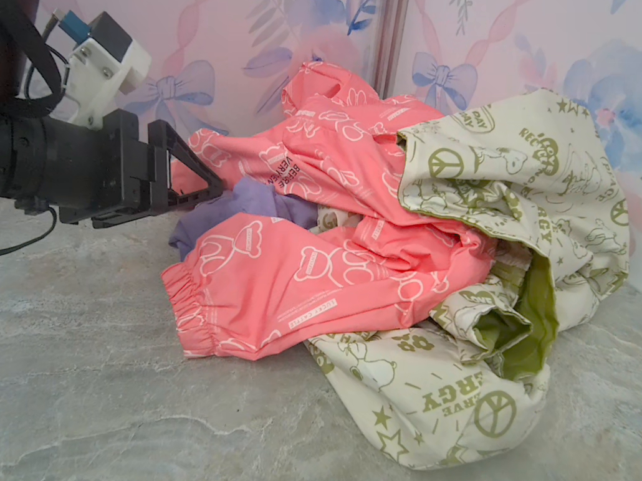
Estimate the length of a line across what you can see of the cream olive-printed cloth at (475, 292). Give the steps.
Real size ≈ 35.2 cm
Edges: (400, 463), (561, 97)
Apparent size = √((561 − 400)² + (463 − 97)²) = 400 px
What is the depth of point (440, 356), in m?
0.30
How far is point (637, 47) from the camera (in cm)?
46.1
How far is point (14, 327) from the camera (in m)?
0.37
